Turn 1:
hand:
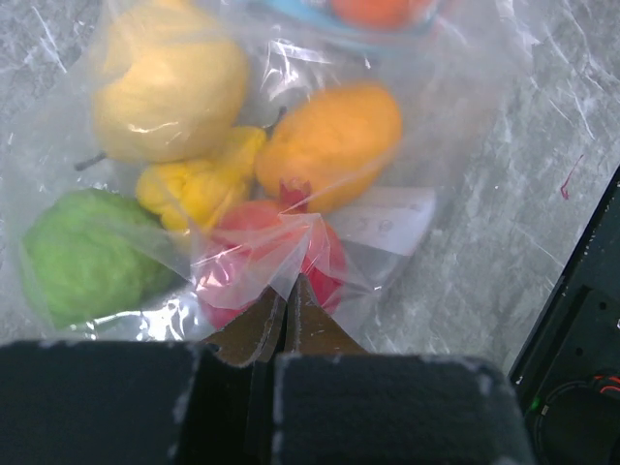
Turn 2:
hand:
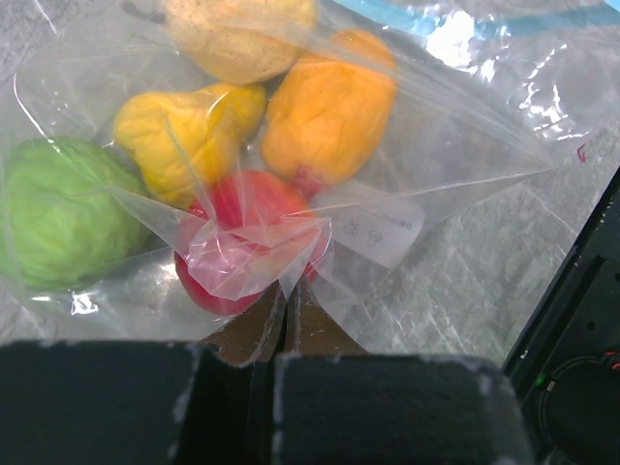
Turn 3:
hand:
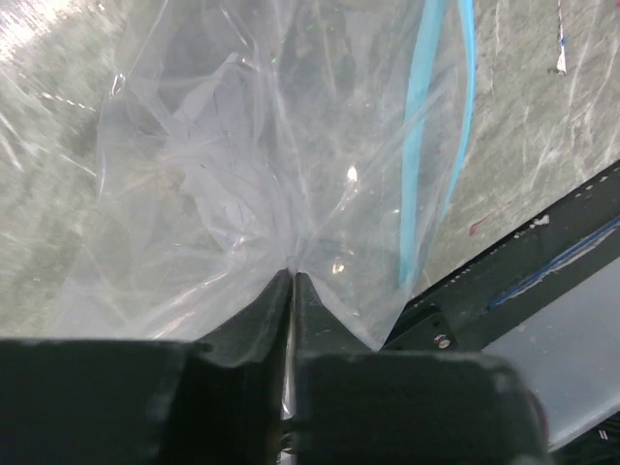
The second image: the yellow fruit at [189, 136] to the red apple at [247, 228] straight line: 55 millimetres
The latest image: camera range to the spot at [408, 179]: 252 millimetres
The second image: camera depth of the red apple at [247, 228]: 176 millimetres
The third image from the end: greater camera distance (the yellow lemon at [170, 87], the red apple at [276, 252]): the yellow lemon
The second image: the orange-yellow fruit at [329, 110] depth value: 193 millimetres
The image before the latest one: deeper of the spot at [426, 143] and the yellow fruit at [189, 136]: the spot at [426, 143]
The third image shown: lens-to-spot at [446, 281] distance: 323 millimetres
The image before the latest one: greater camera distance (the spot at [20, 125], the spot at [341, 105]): the spot at [20, 125]
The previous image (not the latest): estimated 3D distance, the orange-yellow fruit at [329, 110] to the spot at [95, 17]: 164 millimetres
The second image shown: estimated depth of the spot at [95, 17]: 232 millimetres
